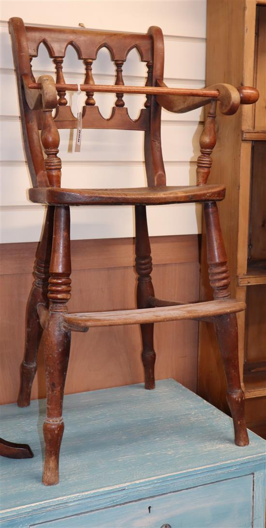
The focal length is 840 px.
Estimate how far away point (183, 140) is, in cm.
201.6
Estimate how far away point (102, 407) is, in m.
1.879
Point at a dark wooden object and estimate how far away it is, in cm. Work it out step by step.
Position in the image: (152, 195)
Edge pixels: (57, 480), (104, 34)
Span in the image = √((104 - 57)² + (480 - 34)²) = 448 px
Physical span ≈ 87.4 cm
Distance from the camera = focal length × physical span / span in the image = 840 × 87.4 / 448 = 163.9 cm
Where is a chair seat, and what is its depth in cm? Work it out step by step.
Position in the image: (126, 195)
Edge pixels: (28, 195), (224, 194)
Span in the image = √((224 - 28)² + (195 - 194)²) = 196 px
Physical span ≈ 35.8 cm
Distance from the camera = focal length × physical span / span in the image = 840 × 35.8 / 196 = 153.4 cm
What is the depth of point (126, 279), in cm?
203.1
